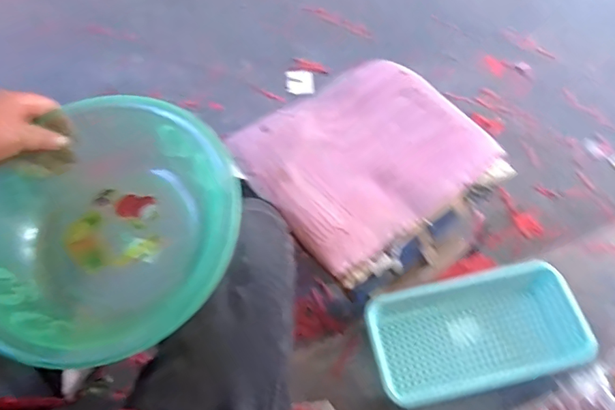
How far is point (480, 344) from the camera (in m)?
0.61
